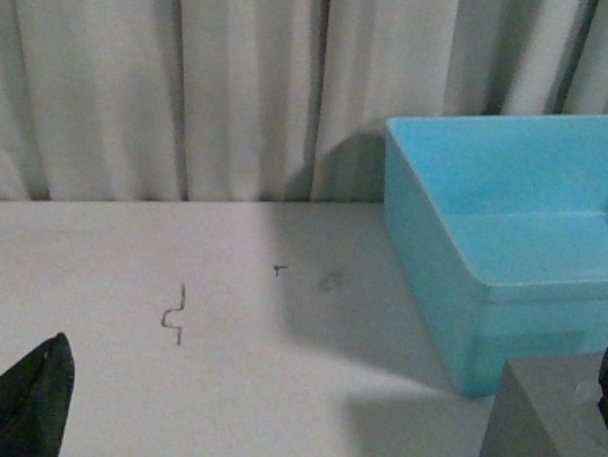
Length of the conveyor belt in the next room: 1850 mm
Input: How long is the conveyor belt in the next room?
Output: 1850 mm
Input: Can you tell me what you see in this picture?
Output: I see a pale tabletop with a few dark marks on it, an open light blue bin on the right, a grey blocky object in the lower right corner, and a light grey curtain behind.
Input: What distance is the box near x=485, y=288 from the camera at? Tell me briefly.
Output: Estimated at 38.3 cm.
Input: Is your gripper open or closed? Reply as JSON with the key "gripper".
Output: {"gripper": "open"}
Input: What's the camera-distance offset of the spot at pixel x=99, y=275 beyond the spot at pixel x=135, y=417? Tell me briefly.
Output: Looks like 11.5 cm.
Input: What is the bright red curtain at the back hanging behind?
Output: The curtain is light grey, not red; it hangs behind the table.
